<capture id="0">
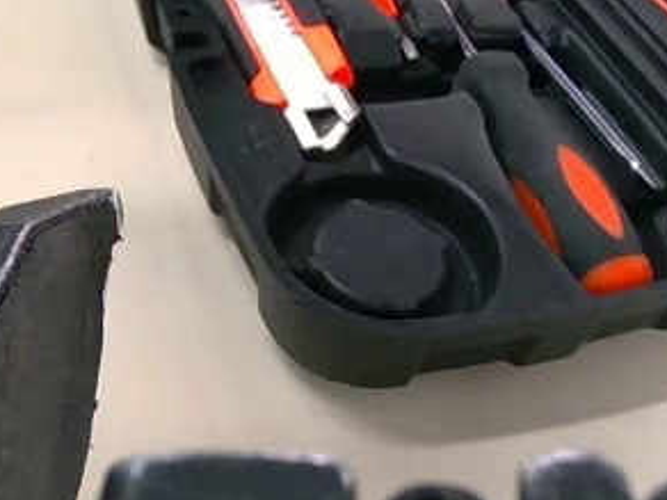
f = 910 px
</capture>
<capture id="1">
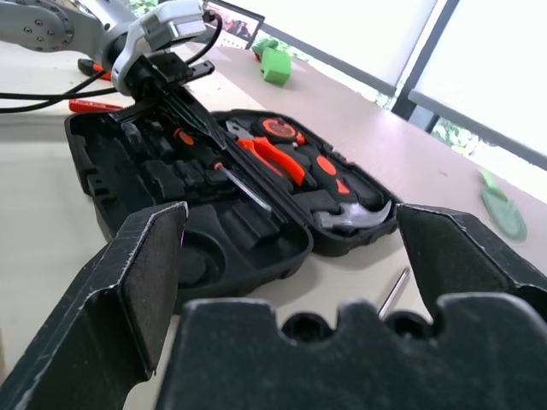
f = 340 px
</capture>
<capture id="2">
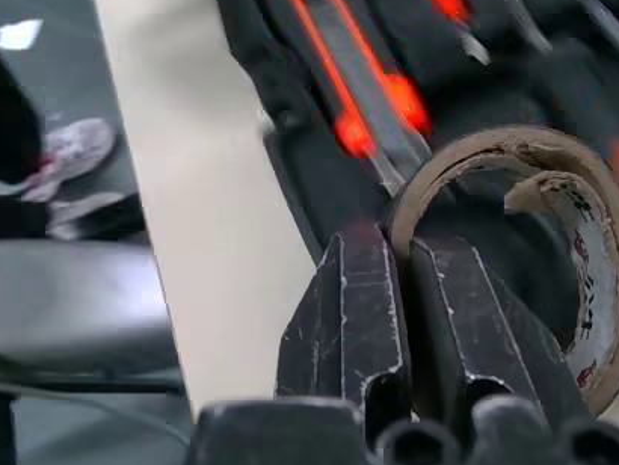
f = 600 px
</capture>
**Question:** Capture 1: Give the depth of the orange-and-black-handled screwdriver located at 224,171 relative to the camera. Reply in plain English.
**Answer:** Its depth is about 32cm.

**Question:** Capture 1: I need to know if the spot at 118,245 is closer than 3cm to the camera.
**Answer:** No

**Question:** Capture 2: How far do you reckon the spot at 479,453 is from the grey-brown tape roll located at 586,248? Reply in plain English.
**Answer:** The distance is about 9cm.

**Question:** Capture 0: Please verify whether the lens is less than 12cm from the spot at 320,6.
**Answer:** No

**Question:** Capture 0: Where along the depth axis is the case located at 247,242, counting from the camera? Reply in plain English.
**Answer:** Estimated at 22cm.

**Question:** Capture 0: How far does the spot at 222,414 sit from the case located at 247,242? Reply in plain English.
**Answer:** Close to 4cm.

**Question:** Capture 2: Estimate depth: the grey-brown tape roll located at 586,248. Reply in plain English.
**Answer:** 13cm.

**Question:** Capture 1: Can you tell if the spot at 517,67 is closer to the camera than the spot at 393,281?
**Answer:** No

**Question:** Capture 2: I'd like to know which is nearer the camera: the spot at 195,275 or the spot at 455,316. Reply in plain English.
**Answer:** That's the spot at 455,316.

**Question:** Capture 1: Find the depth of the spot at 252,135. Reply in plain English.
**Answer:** It's about 41cm away.

